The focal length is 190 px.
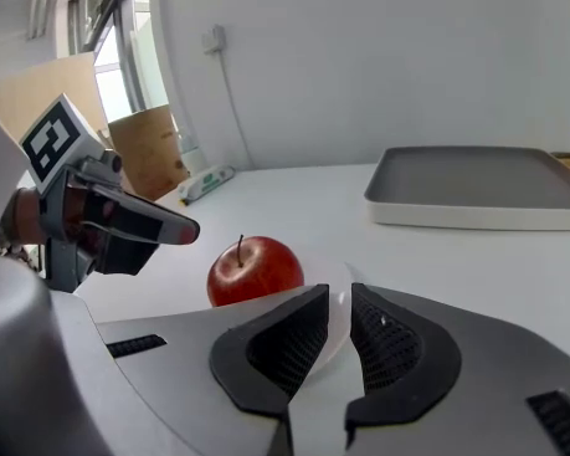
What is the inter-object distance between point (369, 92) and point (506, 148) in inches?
15.20

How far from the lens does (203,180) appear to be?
564 millimetres

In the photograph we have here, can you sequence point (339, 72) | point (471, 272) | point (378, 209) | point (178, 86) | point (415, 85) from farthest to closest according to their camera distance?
1. point (178, 86)
2. point (339, 72)
3. point (415, 85)
4. point (378, 209)
5. point (471, 272)

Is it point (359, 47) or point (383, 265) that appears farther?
point (359, 47)

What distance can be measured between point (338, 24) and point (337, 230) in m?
0.544

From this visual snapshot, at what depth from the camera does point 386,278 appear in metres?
0.176

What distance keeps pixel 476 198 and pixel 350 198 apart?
0.673 ft

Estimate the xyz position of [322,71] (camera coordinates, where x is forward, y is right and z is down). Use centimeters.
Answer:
(41.7, 8.5, -44.5)

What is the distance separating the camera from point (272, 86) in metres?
0.514

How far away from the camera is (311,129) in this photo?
1.813ft

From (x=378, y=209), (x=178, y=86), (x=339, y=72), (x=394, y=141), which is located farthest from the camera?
(x=178, y=86)

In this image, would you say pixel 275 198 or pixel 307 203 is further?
pixel 275 198

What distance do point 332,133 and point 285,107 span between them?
0.182 metres

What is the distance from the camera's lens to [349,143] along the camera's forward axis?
0.522 m

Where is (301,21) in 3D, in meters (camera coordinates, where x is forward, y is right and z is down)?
(0.343, 0.005, -0.572)

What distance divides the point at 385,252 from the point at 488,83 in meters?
0.562

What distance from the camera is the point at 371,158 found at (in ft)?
1.696

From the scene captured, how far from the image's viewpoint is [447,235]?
0.176m

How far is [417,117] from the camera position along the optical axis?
1.224ft

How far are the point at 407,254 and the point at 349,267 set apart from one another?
70 millimetres

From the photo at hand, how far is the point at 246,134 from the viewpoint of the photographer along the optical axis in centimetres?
68.1

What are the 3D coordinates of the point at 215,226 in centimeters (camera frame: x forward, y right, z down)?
(39.3, -14.3, 0.0)
